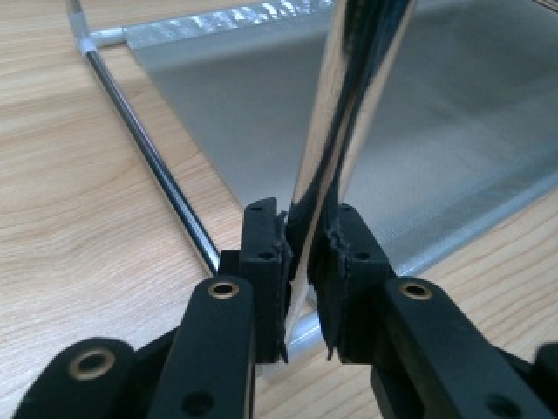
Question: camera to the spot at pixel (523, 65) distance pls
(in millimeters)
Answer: The camera is 339 mm from the spot at pixel (523, 65).

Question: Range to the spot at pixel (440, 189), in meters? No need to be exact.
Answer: It's 0.23 m away.

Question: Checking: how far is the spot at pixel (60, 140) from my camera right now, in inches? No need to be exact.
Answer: The spot at pixel (60, 140) sits about 8 in away.

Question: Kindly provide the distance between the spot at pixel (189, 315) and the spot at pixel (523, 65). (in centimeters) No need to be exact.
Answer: Estimated: 38 cm.

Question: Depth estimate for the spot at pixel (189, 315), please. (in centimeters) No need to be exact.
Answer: It's about 6 cm away.

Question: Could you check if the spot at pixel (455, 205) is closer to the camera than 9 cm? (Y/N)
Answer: N.

